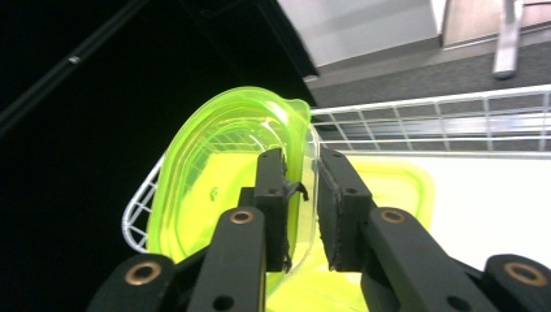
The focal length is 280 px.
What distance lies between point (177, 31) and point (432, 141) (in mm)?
1229

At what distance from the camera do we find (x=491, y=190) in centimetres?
17.2

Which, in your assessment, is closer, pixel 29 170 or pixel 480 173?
pixel 480 173

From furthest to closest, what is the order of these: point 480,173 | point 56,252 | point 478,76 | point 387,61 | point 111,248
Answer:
point 387,61 > point 478,76 > point 111,248 > point 56,252 > point 480,173

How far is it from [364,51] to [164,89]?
1.21m

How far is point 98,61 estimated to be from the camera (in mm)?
1001

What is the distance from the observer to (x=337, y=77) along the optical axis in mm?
1814

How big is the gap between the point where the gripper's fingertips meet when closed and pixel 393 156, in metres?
0.14

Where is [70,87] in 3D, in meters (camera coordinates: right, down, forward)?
(-0.694, -0.231, 0.952)

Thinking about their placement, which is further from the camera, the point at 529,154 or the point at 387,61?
the point at 387,61

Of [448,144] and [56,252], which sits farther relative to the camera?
[56,252]

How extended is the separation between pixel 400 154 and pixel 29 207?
3.737 ft

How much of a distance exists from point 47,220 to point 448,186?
1.18 metres

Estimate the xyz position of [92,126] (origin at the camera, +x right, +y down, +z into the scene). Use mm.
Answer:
(-658, -104, 1016)

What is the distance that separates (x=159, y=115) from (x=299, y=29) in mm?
1083

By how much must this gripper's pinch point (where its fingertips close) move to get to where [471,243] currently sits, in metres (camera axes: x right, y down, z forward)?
(0.104, 0.044, 0.049)

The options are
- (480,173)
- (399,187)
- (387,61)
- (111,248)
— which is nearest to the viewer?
(399,187)

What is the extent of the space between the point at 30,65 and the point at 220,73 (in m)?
0.71

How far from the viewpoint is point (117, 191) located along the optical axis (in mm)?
1102

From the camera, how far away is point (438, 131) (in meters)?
0.20

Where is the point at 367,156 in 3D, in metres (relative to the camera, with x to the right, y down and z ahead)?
(0.078, 0.001, 0.239)

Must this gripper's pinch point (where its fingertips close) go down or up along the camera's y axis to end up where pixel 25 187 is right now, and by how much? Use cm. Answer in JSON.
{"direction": "down", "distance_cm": 9.6}

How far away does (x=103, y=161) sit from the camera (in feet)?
3.46

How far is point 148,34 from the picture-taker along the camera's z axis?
1.11 metres

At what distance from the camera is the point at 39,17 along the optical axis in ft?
2.92

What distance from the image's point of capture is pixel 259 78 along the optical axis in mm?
1455

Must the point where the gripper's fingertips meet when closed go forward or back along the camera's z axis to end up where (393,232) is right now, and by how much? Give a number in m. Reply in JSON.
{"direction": "back", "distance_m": 0.049}
